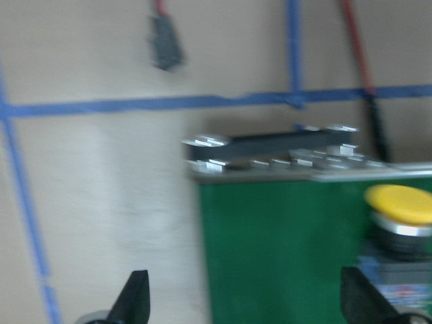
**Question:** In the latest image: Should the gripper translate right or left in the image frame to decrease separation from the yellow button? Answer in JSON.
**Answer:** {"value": "right"}

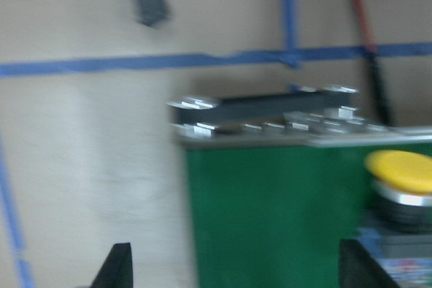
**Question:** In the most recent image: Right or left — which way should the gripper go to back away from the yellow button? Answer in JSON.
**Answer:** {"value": "left"}

